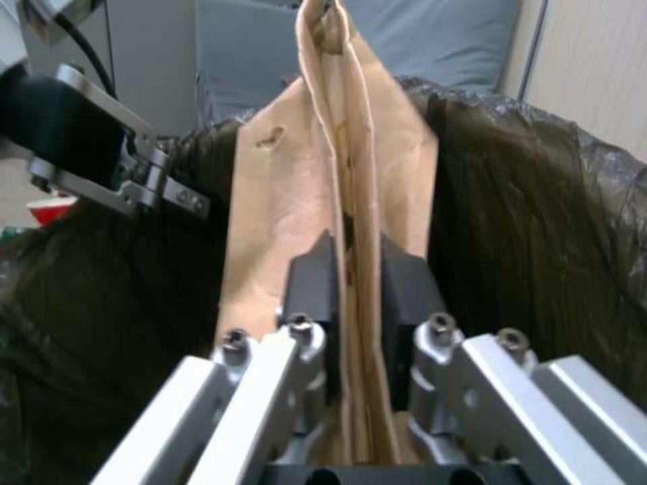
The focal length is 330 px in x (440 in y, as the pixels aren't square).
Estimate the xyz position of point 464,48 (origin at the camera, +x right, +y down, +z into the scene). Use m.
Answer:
(0.375, -0.381, 0.872)

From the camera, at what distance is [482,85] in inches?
33.70

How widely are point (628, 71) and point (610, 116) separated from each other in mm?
70

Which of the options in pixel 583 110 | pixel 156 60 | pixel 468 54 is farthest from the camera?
pixel 156 60

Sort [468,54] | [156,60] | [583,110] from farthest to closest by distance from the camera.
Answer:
[156,60] → [468,54] → [583,110]

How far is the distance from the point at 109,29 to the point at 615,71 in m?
1.833

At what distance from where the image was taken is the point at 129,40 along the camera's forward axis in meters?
1.531

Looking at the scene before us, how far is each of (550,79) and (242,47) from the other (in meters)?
1.267

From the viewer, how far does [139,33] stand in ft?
5.037

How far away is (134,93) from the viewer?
1.591 m

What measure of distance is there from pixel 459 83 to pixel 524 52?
164mm

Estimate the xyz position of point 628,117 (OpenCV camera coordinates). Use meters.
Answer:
(0.634, -0.191, 0.681)

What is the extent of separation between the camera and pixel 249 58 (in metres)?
1.579

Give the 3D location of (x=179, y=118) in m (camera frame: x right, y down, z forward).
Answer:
(-0.731, -0.468, 1.683)

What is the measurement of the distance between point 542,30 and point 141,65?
1.619 metres

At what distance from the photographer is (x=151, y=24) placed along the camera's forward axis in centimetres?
154.2

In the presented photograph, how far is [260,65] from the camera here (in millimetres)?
1597

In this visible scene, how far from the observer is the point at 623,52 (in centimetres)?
67.7

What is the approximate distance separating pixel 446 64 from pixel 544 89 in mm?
246

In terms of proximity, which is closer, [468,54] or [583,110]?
[583,110]

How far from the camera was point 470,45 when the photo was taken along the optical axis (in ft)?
2.844
